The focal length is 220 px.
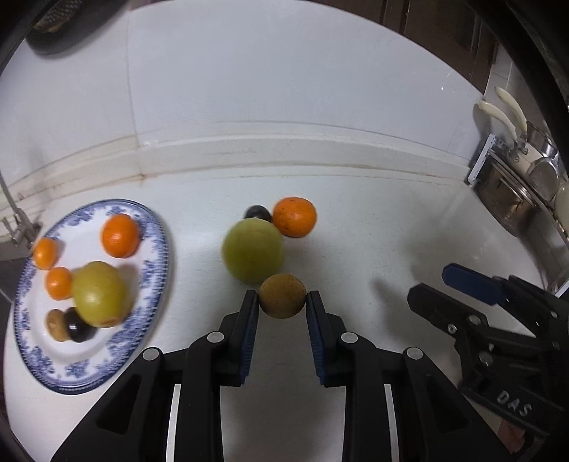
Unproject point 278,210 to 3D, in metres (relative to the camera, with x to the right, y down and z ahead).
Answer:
(-0.004, -0.028, 0.197)

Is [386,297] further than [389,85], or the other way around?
[389,85]

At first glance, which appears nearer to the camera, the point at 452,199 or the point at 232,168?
the point at 232,168

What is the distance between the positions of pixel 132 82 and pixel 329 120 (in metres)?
0.280

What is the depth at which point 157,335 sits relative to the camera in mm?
131

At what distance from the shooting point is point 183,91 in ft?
0.667

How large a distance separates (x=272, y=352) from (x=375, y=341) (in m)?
0.081

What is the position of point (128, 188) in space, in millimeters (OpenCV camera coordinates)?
(-212, -74, 242)

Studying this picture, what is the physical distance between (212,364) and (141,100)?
29.9 cm

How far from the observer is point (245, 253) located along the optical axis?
0.150 metres

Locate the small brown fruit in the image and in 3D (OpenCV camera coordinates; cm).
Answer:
(282, 296), at (0.0, 3.0, 11.7)

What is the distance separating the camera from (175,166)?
0.871 feet

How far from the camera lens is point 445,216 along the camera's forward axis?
0.289 metres

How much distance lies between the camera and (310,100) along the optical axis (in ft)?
0.828

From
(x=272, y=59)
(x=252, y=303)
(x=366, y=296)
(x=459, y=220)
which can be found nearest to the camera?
(x=252, y=303)

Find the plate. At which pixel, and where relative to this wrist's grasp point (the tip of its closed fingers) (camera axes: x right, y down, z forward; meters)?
[157,263], offset (-0.103, -0.016, 0.029)

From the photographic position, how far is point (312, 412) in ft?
0.362

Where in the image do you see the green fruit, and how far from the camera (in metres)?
(253, 251), 0.150 metres

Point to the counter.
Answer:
(373, 227)

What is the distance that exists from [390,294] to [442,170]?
1.287 feet

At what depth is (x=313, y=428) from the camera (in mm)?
103
